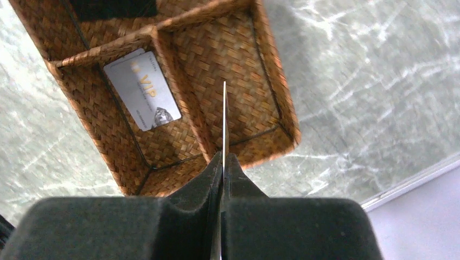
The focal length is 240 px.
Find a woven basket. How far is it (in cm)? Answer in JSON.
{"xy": [208, 38], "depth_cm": 27.0}
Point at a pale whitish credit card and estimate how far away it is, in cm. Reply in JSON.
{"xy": [134, 74], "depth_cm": 27.7}
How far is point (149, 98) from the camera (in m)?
0.286
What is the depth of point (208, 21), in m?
0.260
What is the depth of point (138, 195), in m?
0.251
